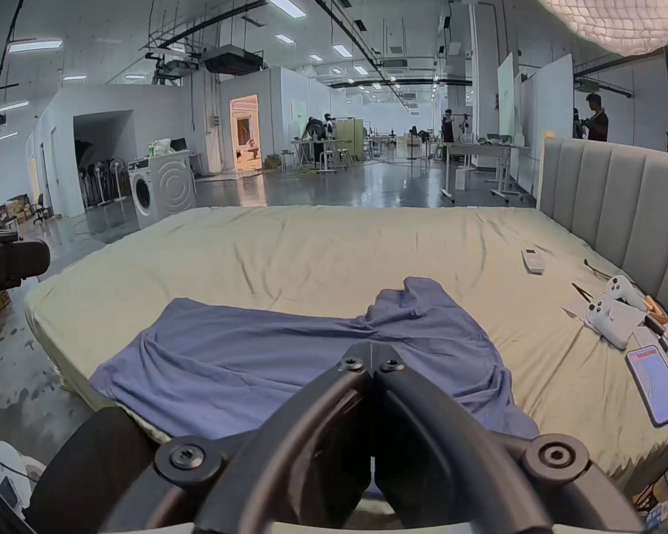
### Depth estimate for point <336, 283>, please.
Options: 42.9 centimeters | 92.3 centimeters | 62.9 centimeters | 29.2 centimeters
62.9 centimeters

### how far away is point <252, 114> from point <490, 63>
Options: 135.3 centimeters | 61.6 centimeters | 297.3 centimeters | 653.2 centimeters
653.2 centimeters

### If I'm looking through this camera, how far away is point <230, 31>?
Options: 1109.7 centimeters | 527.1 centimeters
527.1 centimeters

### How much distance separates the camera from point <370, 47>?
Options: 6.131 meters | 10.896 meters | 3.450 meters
6.131 meters

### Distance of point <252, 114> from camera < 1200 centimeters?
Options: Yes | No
Yes

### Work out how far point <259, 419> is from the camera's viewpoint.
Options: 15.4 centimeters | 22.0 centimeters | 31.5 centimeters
31.5 centimeters

